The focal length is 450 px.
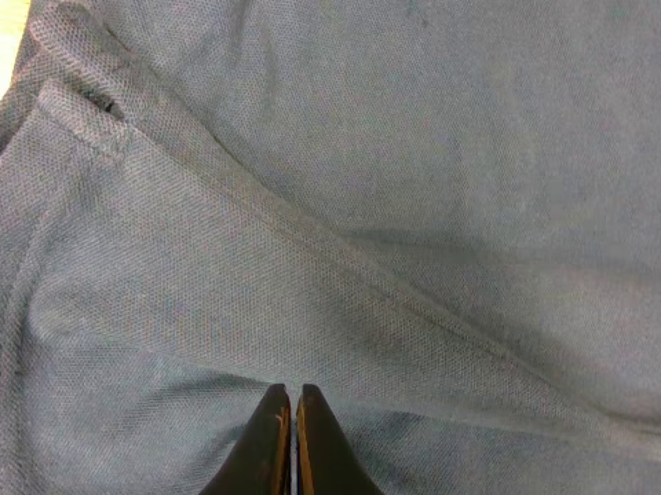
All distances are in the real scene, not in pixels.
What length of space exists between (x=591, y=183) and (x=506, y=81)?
0.199 ft

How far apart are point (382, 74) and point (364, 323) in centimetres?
9.5

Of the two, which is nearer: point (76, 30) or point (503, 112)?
point (76, 30)

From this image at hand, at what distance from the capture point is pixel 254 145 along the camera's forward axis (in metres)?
0.162

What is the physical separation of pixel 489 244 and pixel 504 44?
0.083 metres

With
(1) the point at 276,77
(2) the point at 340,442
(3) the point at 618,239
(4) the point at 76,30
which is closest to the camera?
(2) the point at 340,442

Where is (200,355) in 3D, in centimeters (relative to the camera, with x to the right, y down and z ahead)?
(-4.3, 3.6, 14.5)

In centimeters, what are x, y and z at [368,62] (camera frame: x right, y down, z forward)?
(1.4, -7.1, 17.3)

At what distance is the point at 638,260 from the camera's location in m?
0.215

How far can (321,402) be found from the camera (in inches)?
3.25

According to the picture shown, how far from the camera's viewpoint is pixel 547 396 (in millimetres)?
180

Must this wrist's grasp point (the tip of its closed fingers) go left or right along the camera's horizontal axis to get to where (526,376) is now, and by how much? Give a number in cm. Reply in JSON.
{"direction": "right", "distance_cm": 8.4}

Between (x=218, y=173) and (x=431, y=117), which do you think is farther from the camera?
(x=431, y=117)

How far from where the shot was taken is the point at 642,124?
212mm

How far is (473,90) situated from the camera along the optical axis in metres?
0.186

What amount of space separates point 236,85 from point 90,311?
92mm

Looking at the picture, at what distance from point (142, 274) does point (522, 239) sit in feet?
0.504

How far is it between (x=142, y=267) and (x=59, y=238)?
27 mm

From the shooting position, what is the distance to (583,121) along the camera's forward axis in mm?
203

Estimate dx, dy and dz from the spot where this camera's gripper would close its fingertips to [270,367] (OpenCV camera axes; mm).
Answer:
(-12, 7, 55)

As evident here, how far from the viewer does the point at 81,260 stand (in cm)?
13.8

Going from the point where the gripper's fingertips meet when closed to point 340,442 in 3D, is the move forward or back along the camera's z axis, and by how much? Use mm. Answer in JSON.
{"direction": "back", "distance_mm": 26}

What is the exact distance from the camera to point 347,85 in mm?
171

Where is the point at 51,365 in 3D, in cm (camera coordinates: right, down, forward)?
(-9.0, 3.8, 13.7)

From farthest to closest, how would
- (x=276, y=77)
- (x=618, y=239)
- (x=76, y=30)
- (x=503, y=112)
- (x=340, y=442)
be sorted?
(x=618, y=239) → (x=503, y=112) → (x=276, y=77) → (x=76, y=30) → (x=340, y=442)

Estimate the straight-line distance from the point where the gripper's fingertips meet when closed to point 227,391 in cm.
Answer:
6.4

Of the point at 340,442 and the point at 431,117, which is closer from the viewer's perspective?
the point at 340,442
